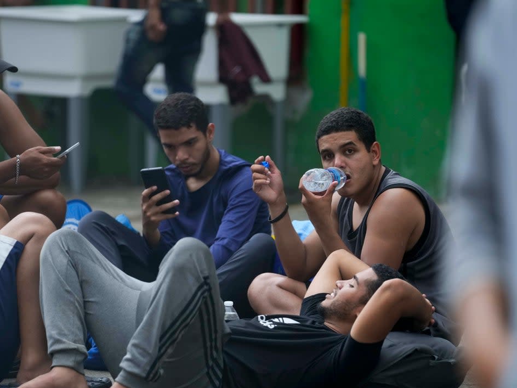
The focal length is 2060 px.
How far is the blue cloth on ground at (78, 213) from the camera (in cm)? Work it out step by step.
Endpoints: (80, 199), (75, 230)
Actual span ≈ 16.4 cm
Apparent span = √((80 − 75)² + (230 − 199)²) = 31 px
Depth = focal length × actual span ÷ apparent span = 2060 × 16.4 ÷ 31 = 1089.8 cm
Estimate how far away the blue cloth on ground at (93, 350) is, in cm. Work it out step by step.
Endpoints: (89, 335), (103, 371)
Actual span ≈ 15.2 cm
Apparent span = √((103 − 89)² + (371 − 335)²) = 39 px
Depth = focal length × actual span ÷ apparent span = 2060 × 15.2 ÷ 39 = 802.9 cm
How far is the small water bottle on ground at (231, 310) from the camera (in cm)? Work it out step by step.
Endpoints: (230, 300), (230, 321)
Actual span ≈ 7.7 cm
Apparent span = 321 − 300 = 21 px
Depth = focal length × actual span ÷ apparent span = 2060 × 7.7 ÷ 21 = 755.3 cm
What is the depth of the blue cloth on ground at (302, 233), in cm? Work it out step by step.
Endpoints: (308, 220), (274, 272)
Actual span ≈ 30.7 cm
Apparent span = √((308 − 274)² + (272 − 220)²) = 62 px
Depth = focal length × actual span ÷ apparent span = 2060 × 30.7 ÷ 62 = 1020.0 cm
